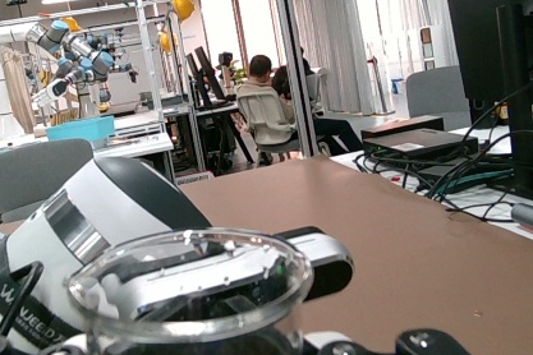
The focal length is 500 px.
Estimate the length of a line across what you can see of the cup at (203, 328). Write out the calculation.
Real size ~ 4.7 cm
Edges: (87, 328), (299, 328)
Size in the image = 299 - 87 = 212 px
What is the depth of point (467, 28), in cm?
104.7
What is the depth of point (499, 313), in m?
0.504
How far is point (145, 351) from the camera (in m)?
0.107
